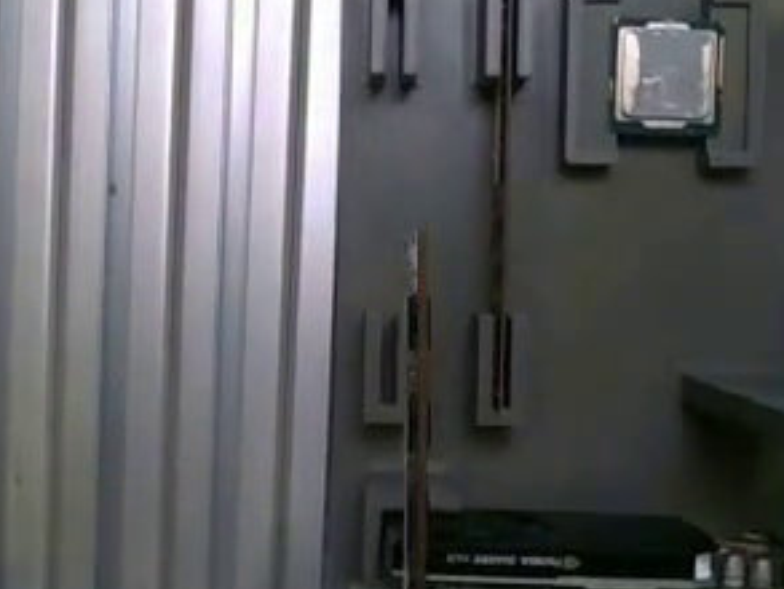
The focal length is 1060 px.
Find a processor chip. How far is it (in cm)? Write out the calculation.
Location: (664, 60)
Opposite edges: (663, 131), (669, 22)
Size in the image = sqrt((669 - 663)^2 + (131 - 22)^2) = 109 px
Actual size ≈ 3.5 cm
Distance = focal length * actual size / size in the image = 1060 * 3.5 / 109 = 34.0 cm
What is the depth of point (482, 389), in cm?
33.9
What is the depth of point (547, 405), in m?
0.355
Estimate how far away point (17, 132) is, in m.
0.353
